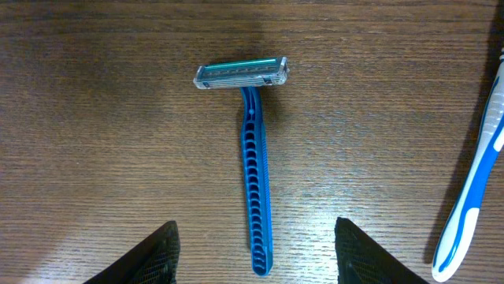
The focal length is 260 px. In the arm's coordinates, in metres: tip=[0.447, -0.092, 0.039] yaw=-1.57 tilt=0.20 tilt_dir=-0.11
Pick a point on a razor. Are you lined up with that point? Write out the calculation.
Razor: at (250, 74)
Where the gripper would land: (248, 191)
Error right in the image ~ 0.001 m
Error up in the image ~ 0.059 m
Image right, in the arm's axes = (cos(yaw), sin(yaw)) = (cos(-1.57), sin(-1.57)) = (0.001, -1.000)
Image up, in the arm's axes = (-sin(yaw), cos(yaw)) = (1.000, 0.001)
Move = error right * image right + error up * image up = 0.001 * (0.001, -1.000) + 0.059 * (1.000, 0.001) = (0.059, -0.001) m
New position = tip + move = (0.447, -0.092) + (0.059, -0.001) = (0.506, -0.093) m
Length of the move = sqrt(0.059**2 + (-0.001)**2) = 0.059 m
Lined up (within 0.02 m)? 0.059 >= 0.02, so no
